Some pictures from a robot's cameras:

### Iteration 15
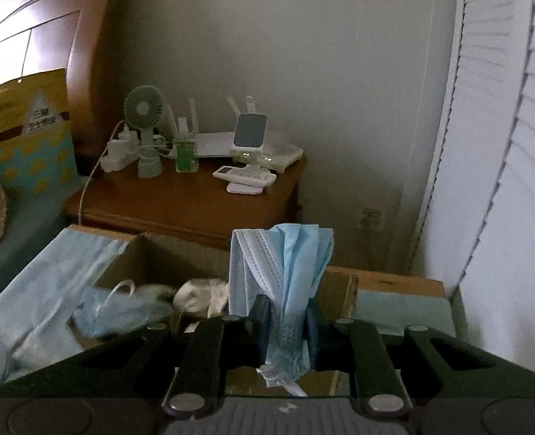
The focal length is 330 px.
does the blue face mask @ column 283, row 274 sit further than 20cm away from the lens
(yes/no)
no

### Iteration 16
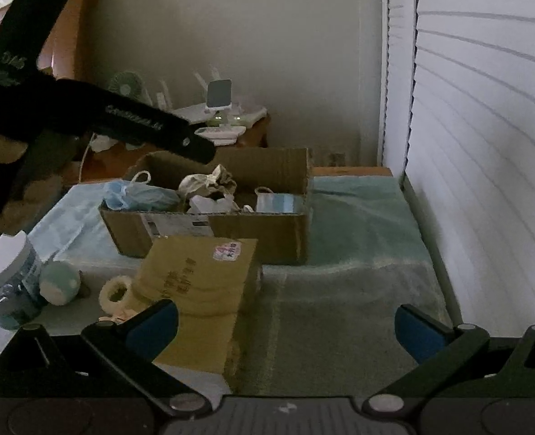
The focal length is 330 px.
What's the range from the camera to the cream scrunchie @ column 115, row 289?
Estimated at 32.0cm.

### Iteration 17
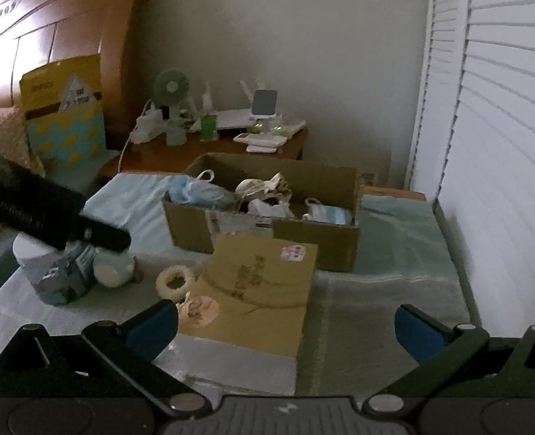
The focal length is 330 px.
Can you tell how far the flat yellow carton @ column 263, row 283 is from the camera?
It's about 27.3cm away.
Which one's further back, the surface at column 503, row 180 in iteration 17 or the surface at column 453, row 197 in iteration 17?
The surface at column 453, row 197 in iteration 17 is deeper.
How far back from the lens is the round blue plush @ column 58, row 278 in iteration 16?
Looks like 30.0cm.
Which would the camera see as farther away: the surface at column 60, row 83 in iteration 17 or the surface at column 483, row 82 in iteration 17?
The surface at column 60, row 83 in iteration 17 is more distant.
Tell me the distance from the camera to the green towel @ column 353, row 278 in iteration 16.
Looks like 30.7cm.
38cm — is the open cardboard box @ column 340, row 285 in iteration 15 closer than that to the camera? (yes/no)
yes
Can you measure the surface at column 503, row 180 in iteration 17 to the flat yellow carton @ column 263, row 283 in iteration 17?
Roughly 26.7cm.
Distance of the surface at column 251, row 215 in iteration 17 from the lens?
About 35.7cm.
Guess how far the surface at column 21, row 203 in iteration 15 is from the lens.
The depth is 70.5cm.
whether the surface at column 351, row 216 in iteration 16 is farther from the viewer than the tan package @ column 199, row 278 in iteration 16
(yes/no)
yes
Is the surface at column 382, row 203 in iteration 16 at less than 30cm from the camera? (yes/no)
no
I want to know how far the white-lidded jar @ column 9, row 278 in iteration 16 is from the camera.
Maybe 27.3cm.
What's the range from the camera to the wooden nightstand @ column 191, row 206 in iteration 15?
The depth is 65.3cm.
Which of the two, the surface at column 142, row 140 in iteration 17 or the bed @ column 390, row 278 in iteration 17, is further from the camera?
The surface at column 142, row 140 in iteration 17 lies farther out.
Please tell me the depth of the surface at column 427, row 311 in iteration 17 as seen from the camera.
Close to 30.4cm.
